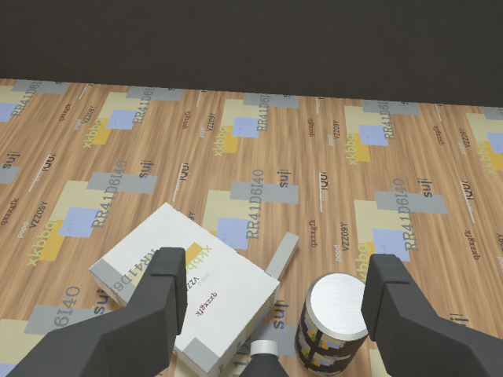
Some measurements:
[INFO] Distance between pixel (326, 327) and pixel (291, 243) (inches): 6.9 inches
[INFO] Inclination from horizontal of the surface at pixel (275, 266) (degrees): 0°
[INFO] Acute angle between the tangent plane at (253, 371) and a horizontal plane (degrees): 44°
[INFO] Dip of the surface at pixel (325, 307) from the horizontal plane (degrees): 0°
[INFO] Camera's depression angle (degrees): 51°
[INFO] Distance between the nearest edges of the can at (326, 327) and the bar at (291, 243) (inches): 2.1 inches
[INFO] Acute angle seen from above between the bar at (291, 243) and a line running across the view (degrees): 63°
